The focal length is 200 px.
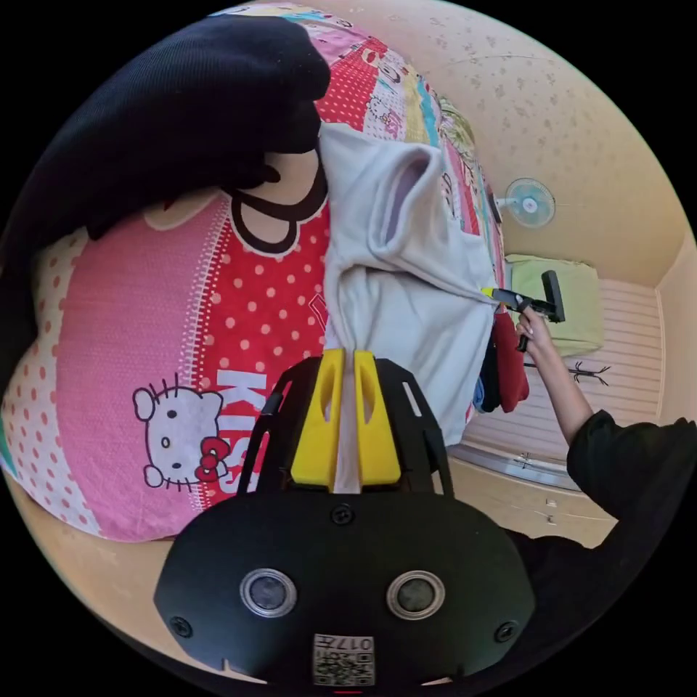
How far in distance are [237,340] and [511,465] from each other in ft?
7.920

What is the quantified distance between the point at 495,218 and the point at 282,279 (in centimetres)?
160.0

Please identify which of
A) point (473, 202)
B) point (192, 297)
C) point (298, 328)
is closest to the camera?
point (192, 297)

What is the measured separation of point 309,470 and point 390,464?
0.092 ft

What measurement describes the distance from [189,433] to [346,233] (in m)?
0.206

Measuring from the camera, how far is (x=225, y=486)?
12.7 centimetres

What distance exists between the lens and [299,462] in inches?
2.54

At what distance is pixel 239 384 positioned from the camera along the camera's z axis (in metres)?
0.135

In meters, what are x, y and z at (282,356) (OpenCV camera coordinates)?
(-0.054, 0.001, 0.156)

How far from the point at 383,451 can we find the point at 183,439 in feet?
0.447

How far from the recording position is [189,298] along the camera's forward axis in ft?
0.354

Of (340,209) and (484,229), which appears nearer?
(340,209)

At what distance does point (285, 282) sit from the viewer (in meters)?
0.154

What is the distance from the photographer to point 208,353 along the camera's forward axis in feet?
0.392

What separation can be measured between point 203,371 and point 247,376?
0.105 feet

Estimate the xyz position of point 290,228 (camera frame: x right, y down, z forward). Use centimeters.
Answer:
(-5.3, -11.0, 15.3)

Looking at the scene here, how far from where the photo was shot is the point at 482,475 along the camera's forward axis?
4.641ft

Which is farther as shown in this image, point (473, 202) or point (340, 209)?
point (473, 202)

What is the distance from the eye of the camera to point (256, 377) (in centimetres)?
14.3

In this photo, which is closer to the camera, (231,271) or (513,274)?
(231,271)

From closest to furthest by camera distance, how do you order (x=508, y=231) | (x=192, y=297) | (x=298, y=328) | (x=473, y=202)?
(x=192, y=297), (x=298, y=328), (x=473, y=202), (x=508, y=231)

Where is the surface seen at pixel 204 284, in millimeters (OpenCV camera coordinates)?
(-102, -49, 114)

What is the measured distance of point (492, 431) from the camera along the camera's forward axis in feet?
7.125
